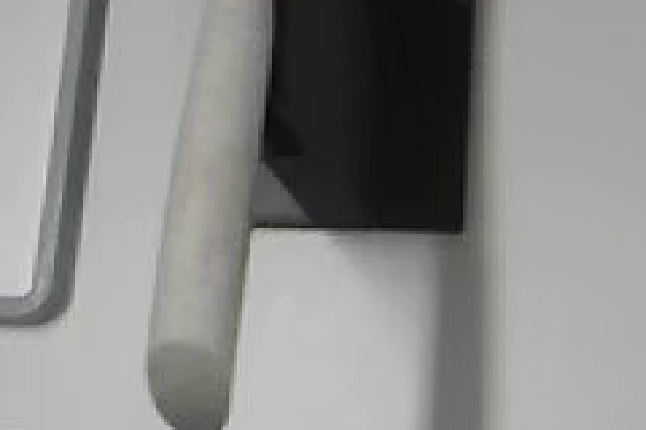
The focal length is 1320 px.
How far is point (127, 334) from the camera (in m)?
0.440
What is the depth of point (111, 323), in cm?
44.3
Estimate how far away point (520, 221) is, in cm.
42.3
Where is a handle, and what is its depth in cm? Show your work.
Pixel: (205, 245)
Edge pixels: (177, 154), (257, 163)
Size in pixels = √((257 − 177)² + (163 − 154)²) = 81 px
True size ≈ 1.8 cm
Distance from the camera = focal length × true size / size in pixels = 1320 × 1.8 / 81 = 29.3 cm
